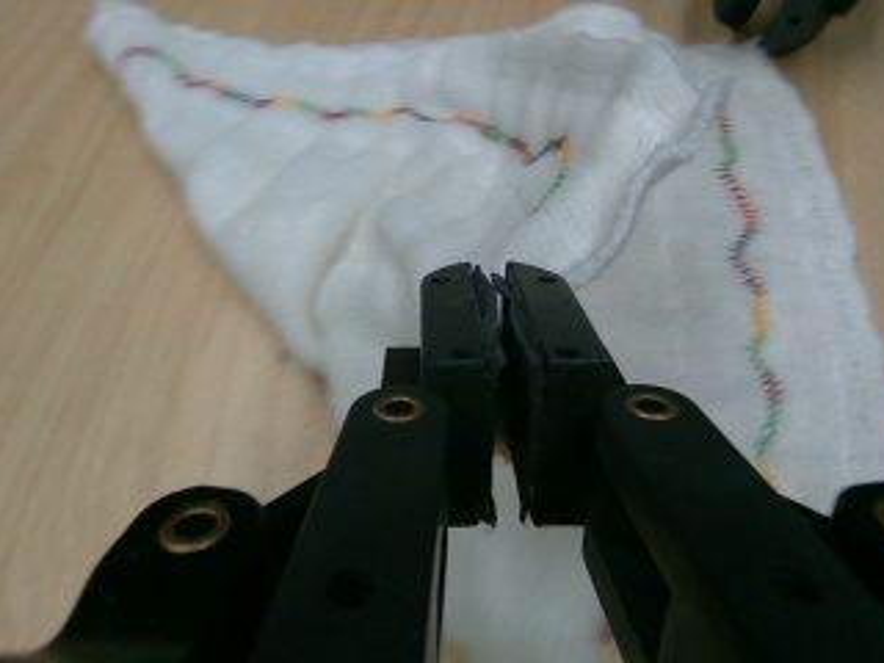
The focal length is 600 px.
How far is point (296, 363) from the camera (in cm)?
17.6
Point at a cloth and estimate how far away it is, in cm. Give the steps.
Location: (584, 150)
Opposite edges: (153, 145), (860, 287)
Size in pixels = sqrt((860 - 153)**2 + (287 - 145)**2) = 721 px
Actual size ~ 23.3 cm
Distance = focal length * actual size / size in pixels = 600 * 23.3 / 721 = 19.4 cm
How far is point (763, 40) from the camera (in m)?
0.20
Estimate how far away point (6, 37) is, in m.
0.26
